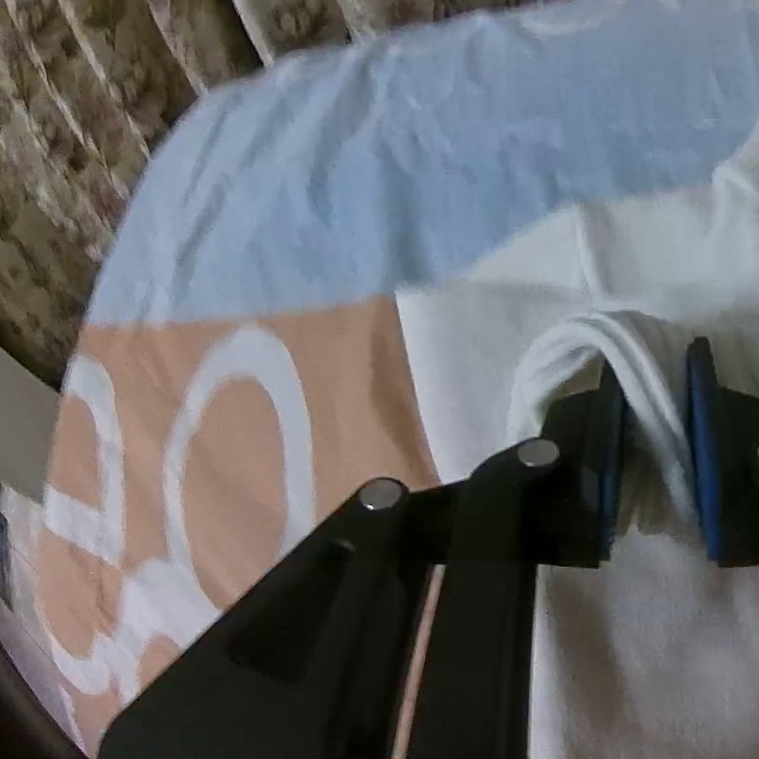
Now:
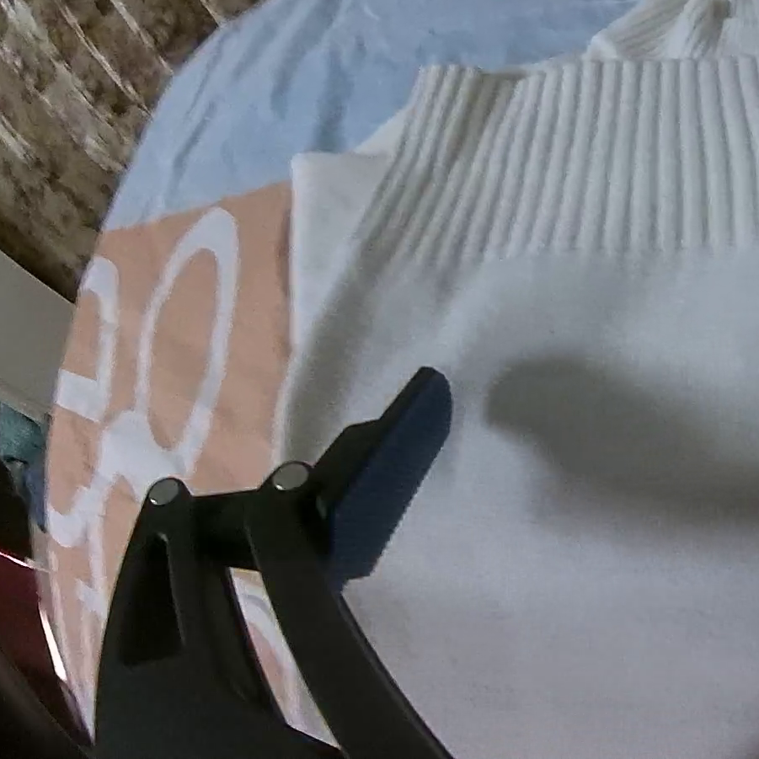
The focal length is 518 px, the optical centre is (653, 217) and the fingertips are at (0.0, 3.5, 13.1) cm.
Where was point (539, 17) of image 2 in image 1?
[635, 133]
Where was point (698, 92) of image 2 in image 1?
out of view
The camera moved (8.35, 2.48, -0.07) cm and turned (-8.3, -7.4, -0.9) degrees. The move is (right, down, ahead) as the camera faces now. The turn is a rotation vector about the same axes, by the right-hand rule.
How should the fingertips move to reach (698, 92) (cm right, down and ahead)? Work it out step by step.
Same point in image 1: out of view, so can't triangulate
Estimated depth ≈ 18.4 cm
Right of the camera ≈ 1.6 cm
Down from the camera ≈ -4.6 cm
Offset = (right, down, depth) − fingertips = (1.6, -4.6, 18.4) − (0.0, 3.5, 13.1) = (1.6, -8.1, 5.3) cm
Is that point where the fingertips would close? no
